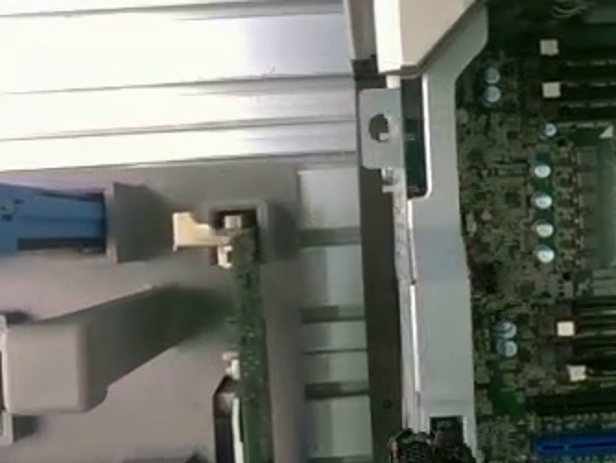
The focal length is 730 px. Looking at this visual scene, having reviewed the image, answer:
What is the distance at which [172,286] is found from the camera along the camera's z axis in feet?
1.255

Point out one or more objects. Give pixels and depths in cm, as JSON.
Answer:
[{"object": "gpu", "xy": [248, 384], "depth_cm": 30.6}]

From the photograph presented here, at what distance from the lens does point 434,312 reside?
0.673ft

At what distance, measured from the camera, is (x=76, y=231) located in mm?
317

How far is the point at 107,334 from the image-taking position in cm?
26.2

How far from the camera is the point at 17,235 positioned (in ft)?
0.874

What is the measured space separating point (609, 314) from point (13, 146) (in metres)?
0.314

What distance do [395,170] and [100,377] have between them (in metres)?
0.118

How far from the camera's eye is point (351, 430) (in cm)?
37.8

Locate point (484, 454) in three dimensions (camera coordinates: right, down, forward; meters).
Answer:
(0.088, 0.112, 0.353)

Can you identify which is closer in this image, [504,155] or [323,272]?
[504,155]

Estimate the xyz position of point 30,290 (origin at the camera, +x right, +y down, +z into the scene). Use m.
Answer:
(-0.139, 0.030, 0.385)

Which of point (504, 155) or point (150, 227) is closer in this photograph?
point (504, 155)

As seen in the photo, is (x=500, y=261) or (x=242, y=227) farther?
(x=500, y=261)

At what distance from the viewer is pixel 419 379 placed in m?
0.206

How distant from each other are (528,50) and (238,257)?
17.2 cm

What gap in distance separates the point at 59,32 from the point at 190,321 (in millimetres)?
163

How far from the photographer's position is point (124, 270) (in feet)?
1.251
